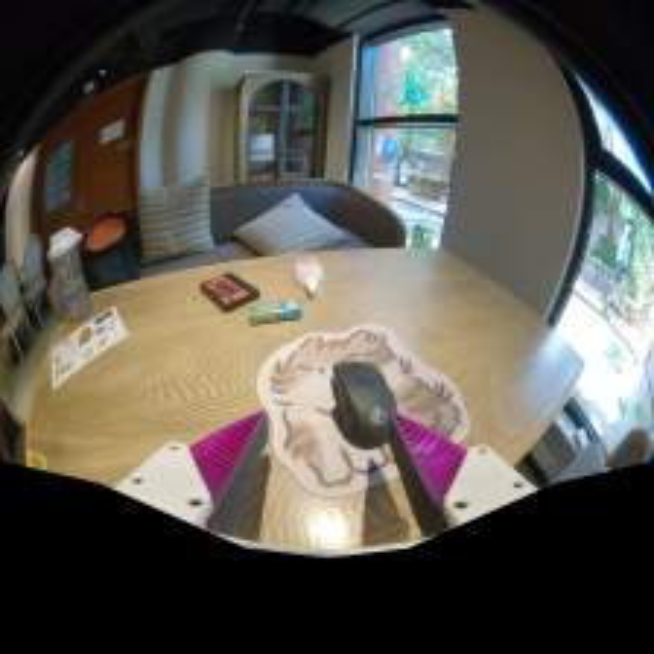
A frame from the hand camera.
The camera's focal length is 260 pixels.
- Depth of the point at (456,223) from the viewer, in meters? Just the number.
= 1.06
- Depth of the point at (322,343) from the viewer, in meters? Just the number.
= 0.39
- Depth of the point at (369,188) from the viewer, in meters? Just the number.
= 1.96
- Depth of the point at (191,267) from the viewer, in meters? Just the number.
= 1.09
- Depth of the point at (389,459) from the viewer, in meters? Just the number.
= 0.24
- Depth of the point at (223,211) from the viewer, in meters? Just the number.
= 1.24
